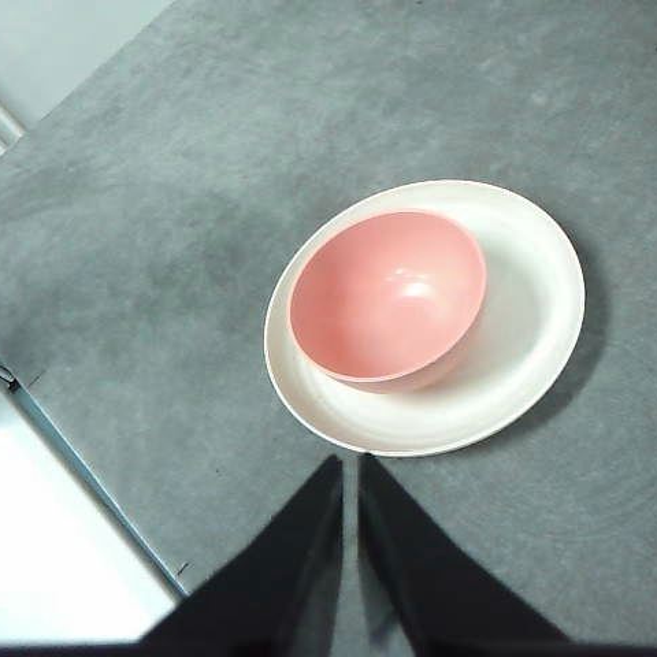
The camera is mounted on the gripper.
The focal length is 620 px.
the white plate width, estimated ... 20.4 centimetres.
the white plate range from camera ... 37.0 centimetres.
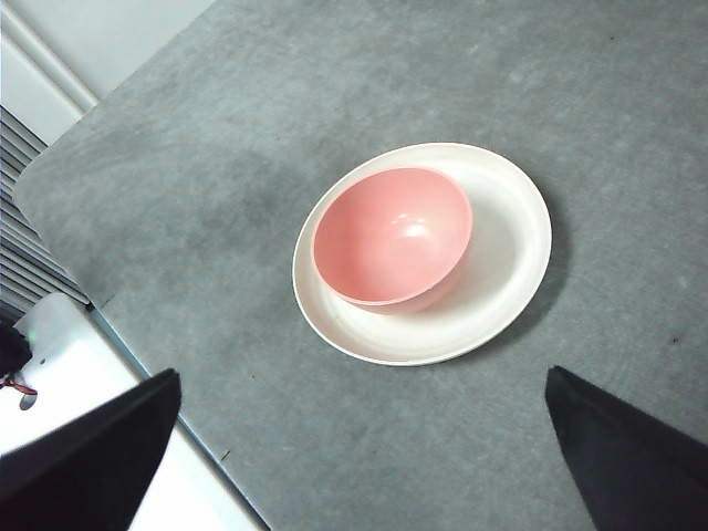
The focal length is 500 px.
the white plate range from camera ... 37.5 centimetres.
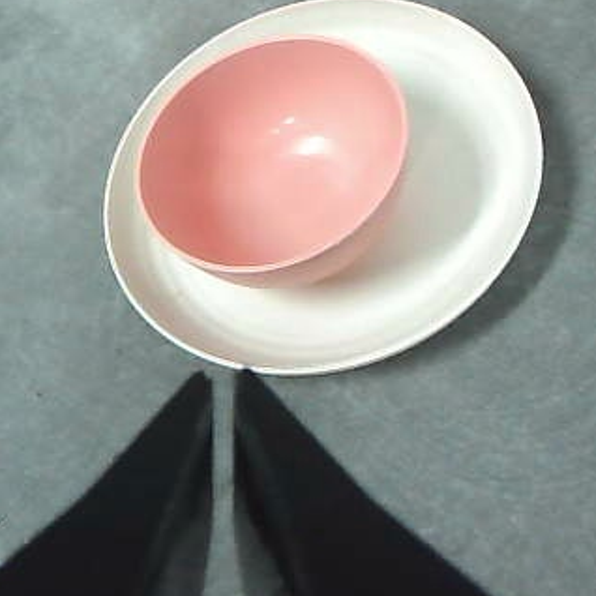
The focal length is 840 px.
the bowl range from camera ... 40.8 centimetres.
